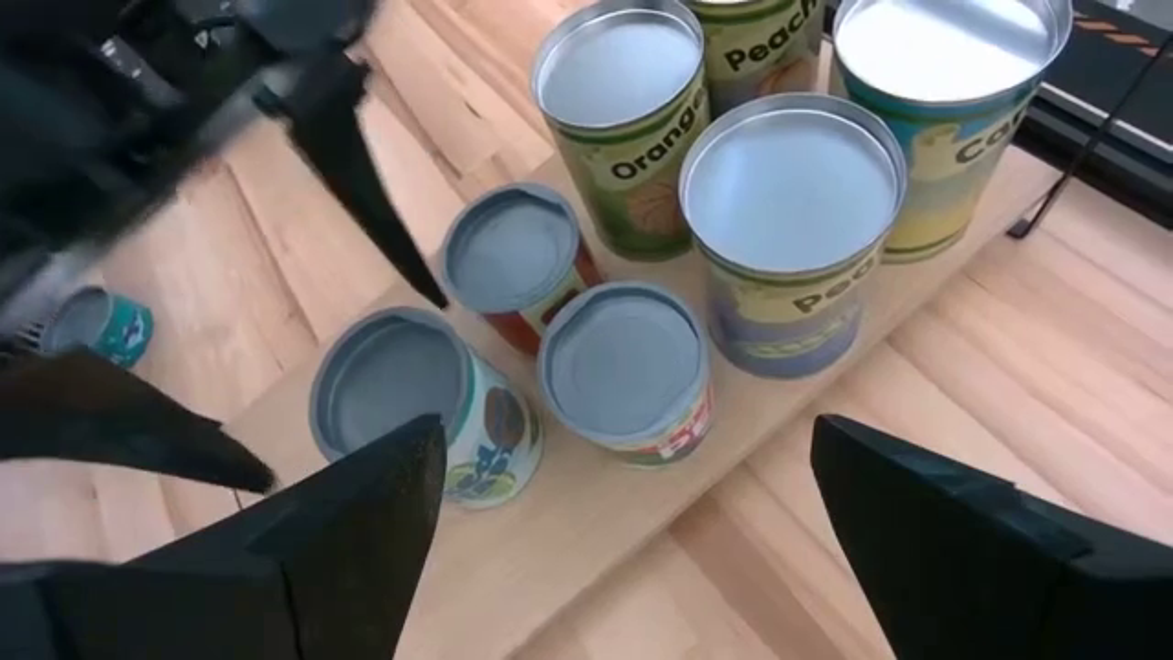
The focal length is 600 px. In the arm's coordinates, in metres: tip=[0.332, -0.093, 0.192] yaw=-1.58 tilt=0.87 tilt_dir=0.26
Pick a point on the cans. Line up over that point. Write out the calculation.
Cans: at (790, 219)
Spot straight below the gripper: (728, 556)
Error right in the image ≈ 0.040 m
Error up in the image ≈ 0.083 m
Image right, in the arm's axes = (cos(yaw), sin(yaw)) = (cos(-1.58), sin(-1.58)) = (-0.009, -1.000)
Image up, in the arm's axes = (-sin(yaw), cos(yaw)) = (1.000, -0.009)
Move = error right · image right + error up · image up = 0.040 · (-0.009, -1.000) + 0.083 · (1.000, -0.009) = (0.083, -0.041) m
Goal = tip + move = (0.332, -0.093) + (0.083, -0.041) = (0.415, -0.134) m
Distance to move = √(0.083² + (-0.041)²) = 0.093 m
Already lined up (within 0.02 m)? 0.093 ≥ 0.02, so no
